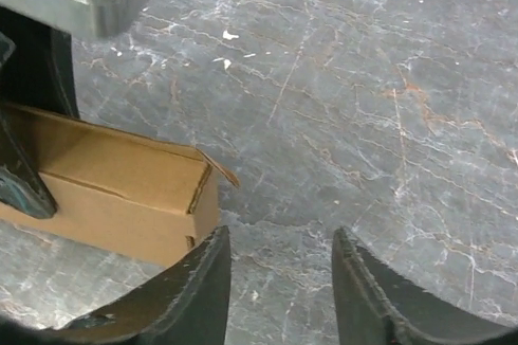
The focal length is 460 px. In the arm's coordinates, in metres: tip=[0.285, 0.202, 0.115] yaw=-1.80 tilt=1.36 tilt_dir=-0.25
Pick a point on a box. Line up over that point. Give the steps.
Box: pixel (133, 187)
Spot straight below the gripper: (260, 306)
Error right in the picture ≈ -0.054 m
Error up in the picture ≈ 0.026 m
Picture right, in the arm's axes = (cos(yaw), sin(yaw)) = (cos(-1.80), sin(-1.80)) = (-0.227, -0.974)
Picture up, in the arm's axes = (-sin(yaw), cos(yaw)) = (0.974, -0.227)
Move = error right * picture right + error up * picture up = -0.054 * (-0.227, -0.974) + 0.026 * (0.974, -0.227) = (0.038, 0.047) m
Goal = tip + move = (0.285, 0.202) + (0.038, 0.047) = (0.323, 0.249) m
Distance to move = sqrt(0.038^2 + 0.047^2) = 0.060 m
Lined up before moving (within 0.02 m)? 0.060 >= 0.02, so no
